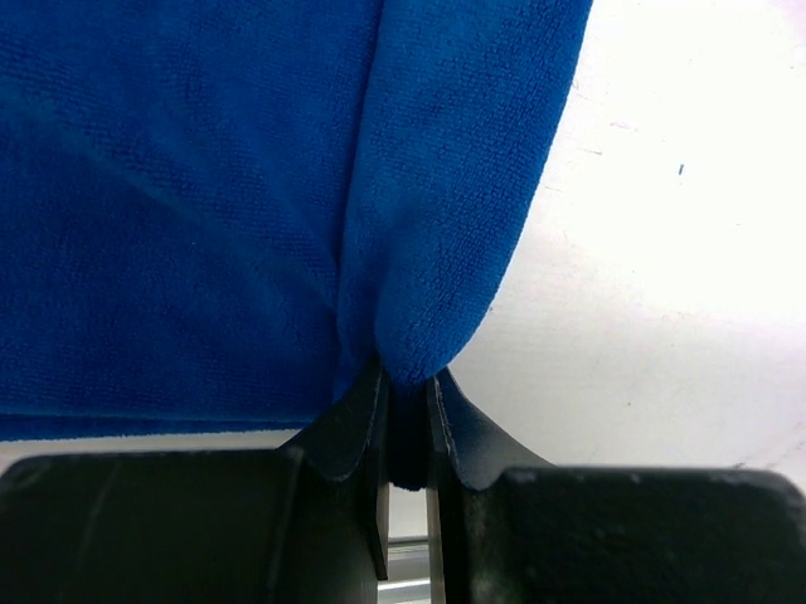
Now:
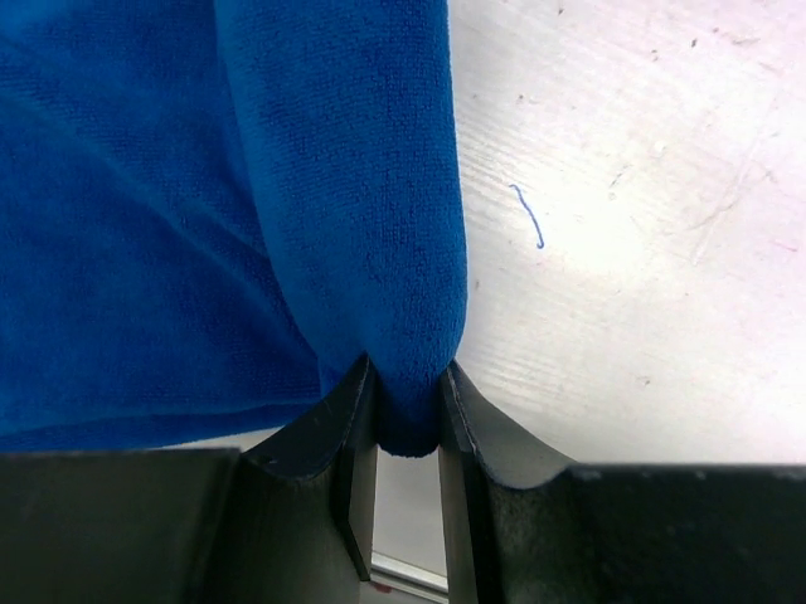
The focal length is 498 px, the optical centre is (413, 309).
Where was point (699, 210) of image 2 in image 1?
hidden
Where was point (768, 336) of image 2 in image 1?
[589, 239]
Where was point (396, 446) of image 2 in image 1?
moved
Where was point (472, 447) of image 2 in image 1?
on the gripper
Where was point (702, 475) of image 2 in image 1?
on the gripper
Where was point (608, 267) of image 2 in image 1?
hidden
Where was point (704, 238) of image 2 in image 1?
hidden
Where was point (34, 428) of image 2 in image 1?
out of view
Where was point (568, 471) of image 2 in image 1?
on the gripper
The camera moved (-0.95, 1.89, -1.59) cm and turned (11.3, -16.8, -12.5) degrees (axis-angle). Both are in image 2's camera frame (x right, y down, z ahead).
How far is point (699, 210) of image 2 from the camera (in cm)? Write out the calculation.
Match in image 1: hidden, so can't triangulate
Estimated depth ≈ 17.0 cm
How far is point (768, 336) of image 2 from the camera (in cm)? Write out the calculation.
Match in image 1: (589, 239)
Lens distortion: small
Corrected for the turn = (589, 239) rotated by (-11.3, 16.8, 12.5) degrees = (779, 399)
Shift in y = 399 − 336 = 63 px
Pixels from centre = 399 − 309 = 90 px
Depth = (focal length × move down − pixels from centre × move ahead) ÷ shift = (498 × 1.89 − 90 × (-1.59)) ÷ 63 = (941.22 − (-143.1)) ÷ 63 = 1084.32 ÷ 63 = 17.2 cm
